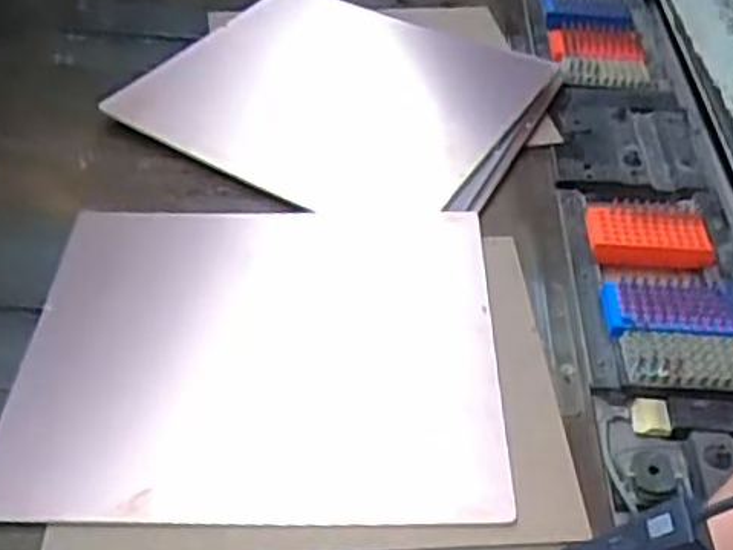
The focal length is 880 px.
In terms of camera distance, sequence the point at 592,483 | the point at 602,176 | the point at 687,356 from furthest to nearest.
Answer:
the point at 602,176, the point at 687,356, the point at 592,483

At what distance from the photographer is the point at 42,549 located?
56.1 cm

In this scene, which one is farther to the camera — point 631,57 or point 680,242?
point 631,57

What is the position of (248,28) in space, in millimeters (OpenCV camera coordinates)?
(-131, -277, 1038)

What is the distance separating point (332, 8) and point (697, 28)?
17.15 inches

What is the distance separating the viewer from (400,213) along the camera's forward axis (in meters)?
0.822

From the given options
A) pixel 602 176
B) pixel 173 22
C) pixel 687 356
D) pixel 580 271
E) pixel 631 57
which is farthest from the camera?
pixel 173 22

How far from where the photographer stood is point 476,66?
39.63 inches

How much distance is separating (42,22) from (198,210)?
0.477 m

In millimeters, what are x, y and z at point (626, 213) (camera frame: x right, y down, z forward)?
(254, -60, 847)

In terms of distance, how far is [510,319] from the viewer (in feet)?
2.450

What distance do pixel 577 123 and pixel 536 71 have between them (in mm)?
77

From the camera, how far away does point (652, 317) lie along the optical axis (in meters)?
0.714

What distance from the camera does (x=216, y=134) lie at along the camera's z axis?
2.911ft

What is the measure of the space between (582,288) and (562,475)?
0.709 feet

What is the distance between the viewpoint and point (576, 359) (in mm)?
702

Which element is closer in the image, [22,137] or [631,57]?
[22,137]

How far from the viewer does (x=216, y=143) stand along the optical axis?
887mm

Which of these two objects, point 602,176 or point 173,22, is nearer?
point 602,176

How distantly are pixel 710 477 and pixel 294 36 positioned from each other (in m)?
0.664

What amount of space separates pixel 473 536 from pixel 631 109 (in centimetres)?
61.9

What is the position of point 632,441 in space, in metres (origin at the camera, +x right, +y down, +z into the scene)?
(0.208, 0.130, 0.663)

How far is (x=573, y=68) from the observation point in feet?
3.390
